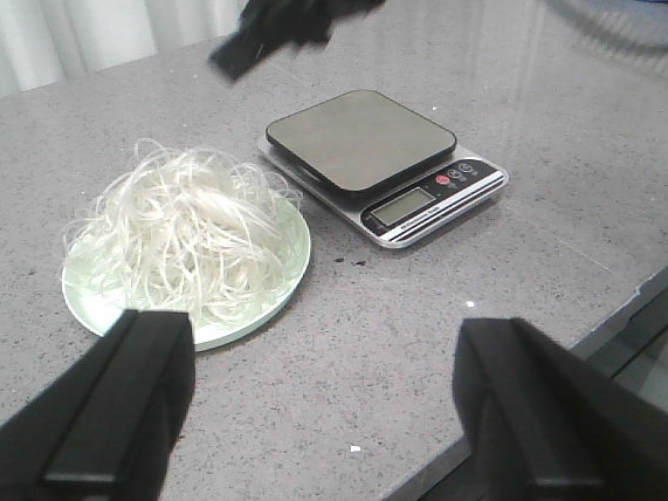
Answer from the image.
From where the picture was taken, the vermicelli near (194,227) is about 384 millimetres away.
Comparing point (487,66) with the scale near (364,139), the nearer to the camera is the scale near (364,139).
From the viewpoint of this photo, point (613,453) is 76 millimetres away.
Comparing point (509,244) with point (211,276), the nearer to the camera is point (211,276).
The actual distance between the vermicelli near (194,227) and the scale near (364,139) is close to 199 millimetres.
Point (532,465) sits 78 millimetres from the camera.
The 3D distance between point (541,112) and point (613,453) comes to 600 millimetres.
